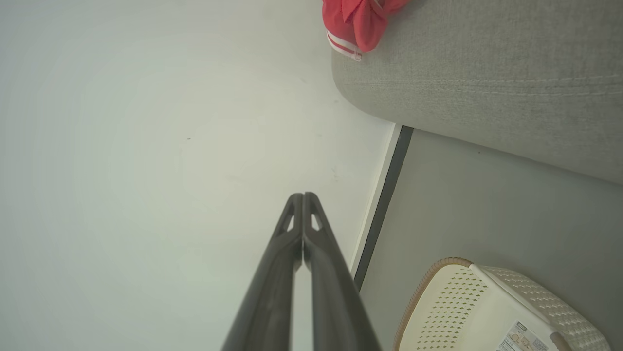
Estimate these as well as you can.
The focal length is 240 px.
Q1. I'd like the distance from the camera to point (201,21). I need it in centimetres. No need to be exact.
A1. 46 cm

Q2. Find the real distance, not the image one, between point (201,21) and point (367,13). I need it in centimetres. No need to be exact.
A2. 42 cm

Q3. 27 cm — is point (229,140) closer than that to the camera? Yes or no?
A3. no

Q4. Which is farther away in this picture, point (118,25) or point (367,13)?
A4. point (118,25)

